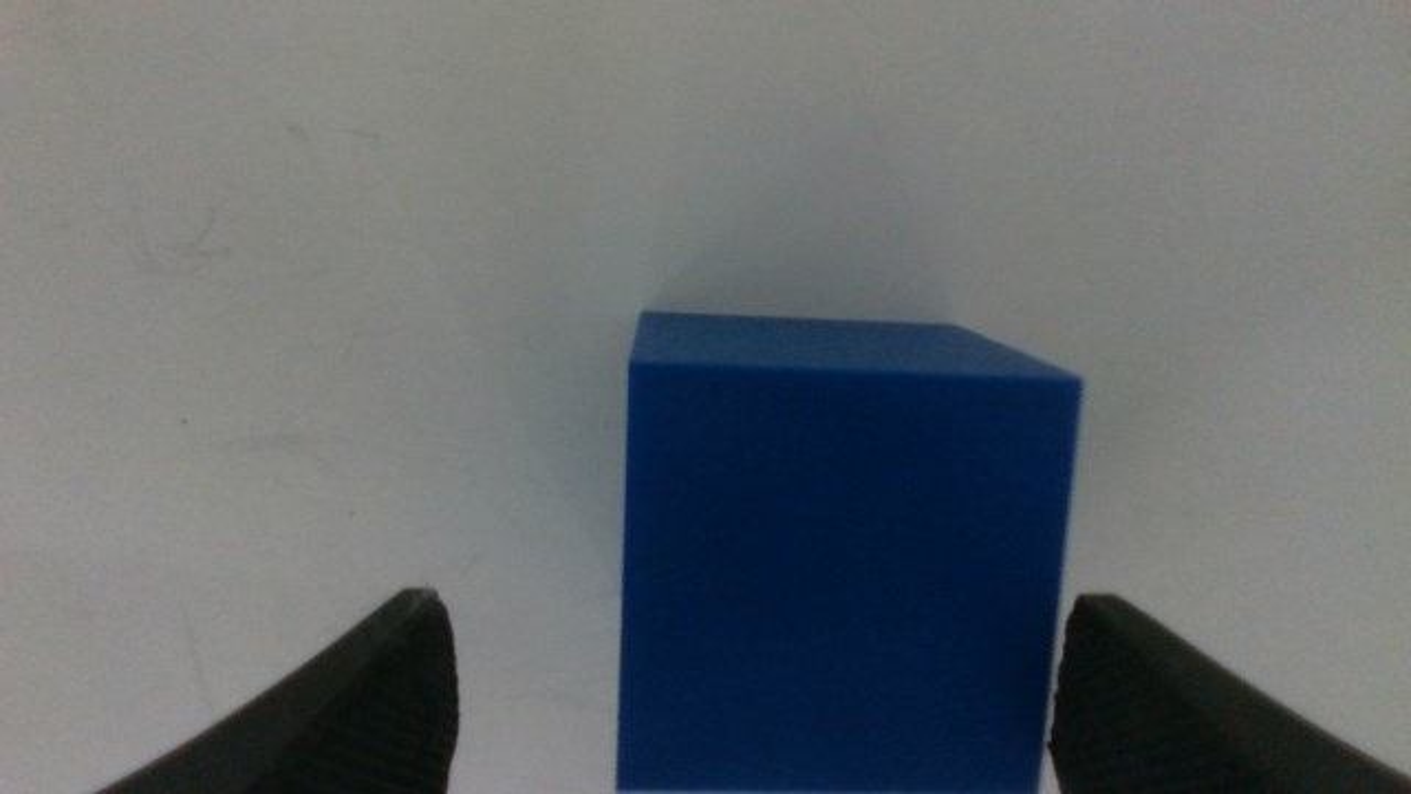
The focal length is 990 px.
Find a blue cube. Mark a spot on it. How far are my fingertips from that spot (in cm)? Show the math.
Where the fingertips would meet: pixel (752, 671), depth ≈ 11.9 cm
Blue cube: pixel (849, 550), depth ≈ 11.4 cm
Ahead = object depth - fingertip depth = 11.4 - 11.9 = -0.5 cm
Right of the fingertips ≈ 1.1 cm
Down from the fingertips ≈ -1.5 cm
Straight-line distance = √(ahead² + right² + down²) = √((-0.5)² + 1.1² + (-1.5)²) = 1.9 cm
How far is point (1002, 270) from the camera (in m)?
0.16
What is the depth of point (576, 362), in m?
0.16
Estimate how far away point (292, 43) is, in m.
0.15
